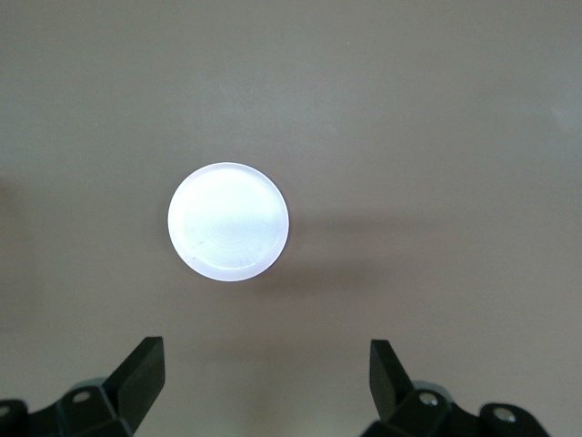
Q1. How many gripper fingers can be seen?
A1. Two

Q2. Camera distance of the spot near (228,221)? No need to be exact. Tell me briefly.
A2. The spot near (228,221) sits about 22 in away.

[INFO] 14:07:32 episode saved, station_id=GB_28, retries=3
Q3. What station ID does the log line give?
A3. GB_28

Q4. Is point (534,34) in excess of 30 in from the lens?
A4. Nope.

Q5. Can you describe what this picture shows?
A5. A round, bright white object that looks like a plate is on a plain greyish-beige surface, with two black gripper fingers at the bottom edge.

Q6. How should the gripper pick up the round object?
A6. Close the two fingers gently on opposite sides of its rim and keep it level as it lifts.

